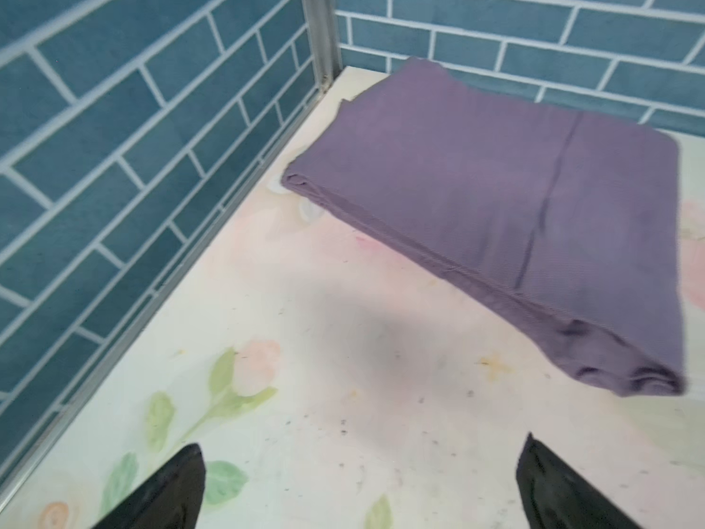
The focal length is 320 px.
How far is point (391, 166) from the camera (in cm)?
35.5
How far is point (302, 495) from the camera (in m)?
0.213
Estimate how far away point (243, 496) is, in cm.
21.5
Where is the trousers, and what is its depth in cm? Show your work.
Pixel: (506, 205)
Endpoints: (368, 89), (677, 294)
Apparent span = sqrt((677 - 368)**2 + (294 - 89)**2) = 371 px
Actual span ~ 39.0 cm
Distance = focal length * actual span / apparent span = 320 * 39.0 / 371 = 33.6 cm
